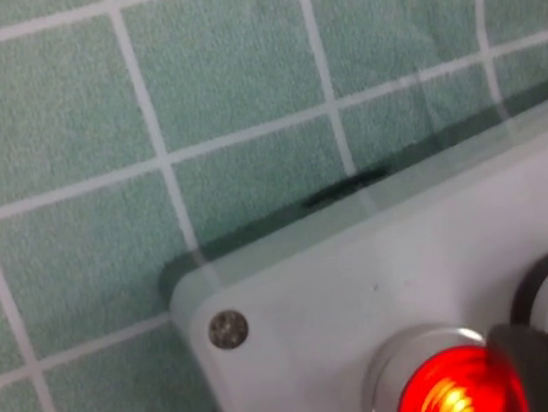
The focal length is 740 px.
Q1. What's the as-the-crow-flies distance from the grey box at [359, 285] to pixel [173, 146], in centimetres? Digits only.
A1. 7.3

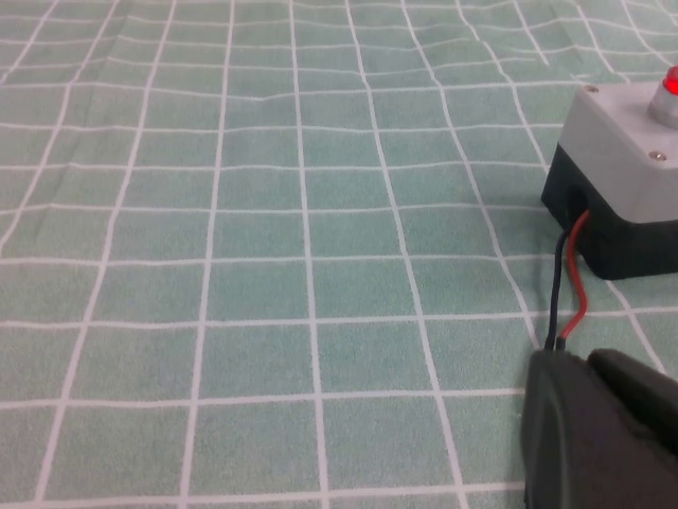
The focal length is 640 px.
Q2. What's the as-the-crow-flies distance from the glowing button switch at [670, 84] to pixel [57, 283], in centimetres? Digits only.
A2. 28.6

